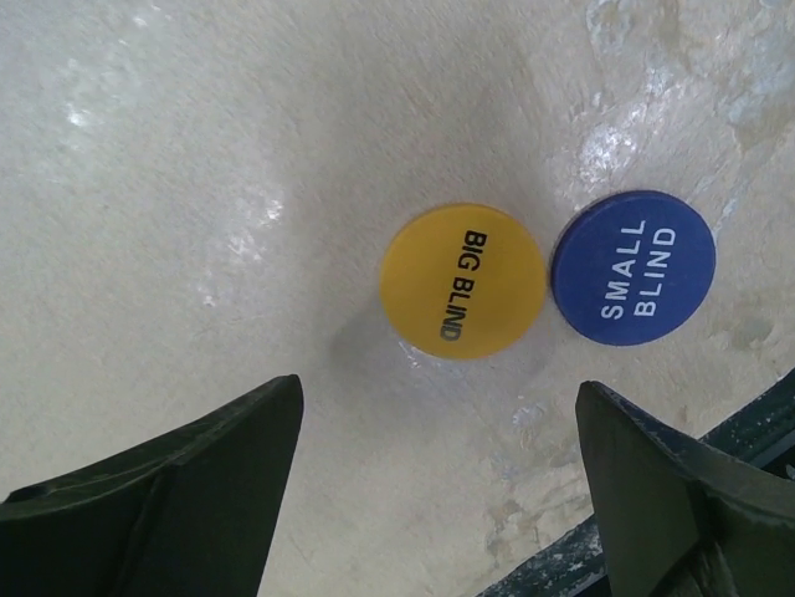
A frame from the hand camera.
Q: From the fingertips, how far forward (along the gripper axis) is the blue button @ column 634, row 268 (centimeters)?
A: About 3.0 centimeters, forward only.
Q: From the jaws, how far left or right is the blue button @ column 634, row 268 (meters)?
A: Roughly 0.056 meters to the right.
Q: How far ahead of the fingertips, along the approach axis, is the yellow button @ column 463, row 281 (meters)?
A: Still 0.026 meters.
